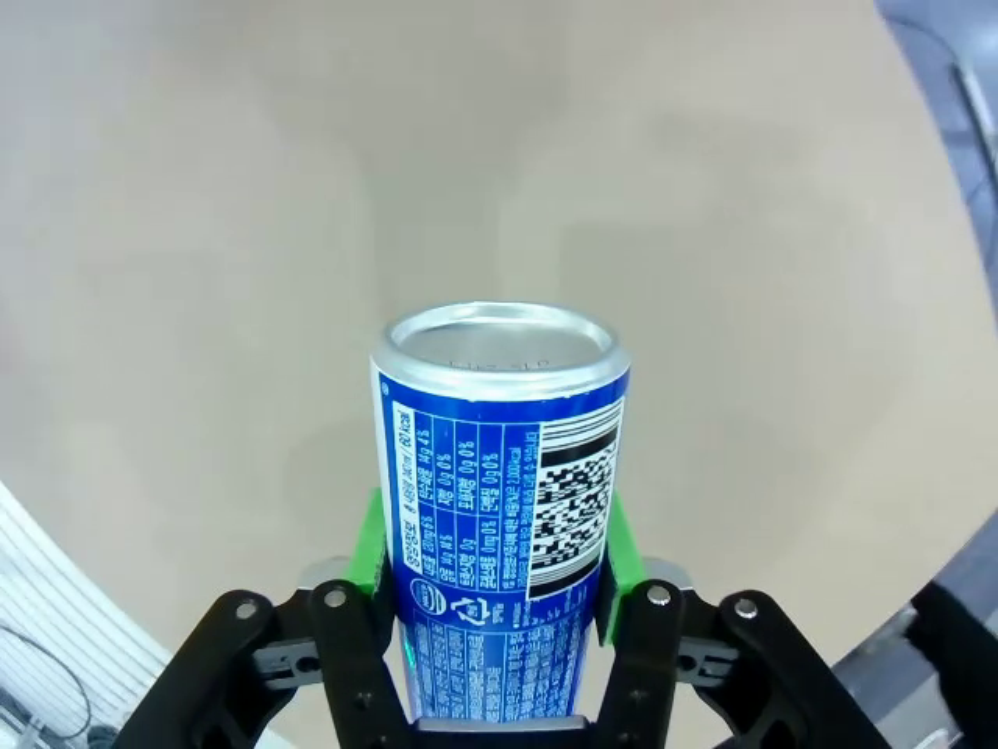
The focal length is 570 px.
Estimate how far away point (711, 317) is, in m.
0.274
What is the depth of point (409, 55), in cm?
21.9
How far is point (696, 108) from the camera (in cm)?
23.9
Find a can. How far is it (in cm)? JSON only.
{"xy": [501, 394], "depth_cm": 9.1}
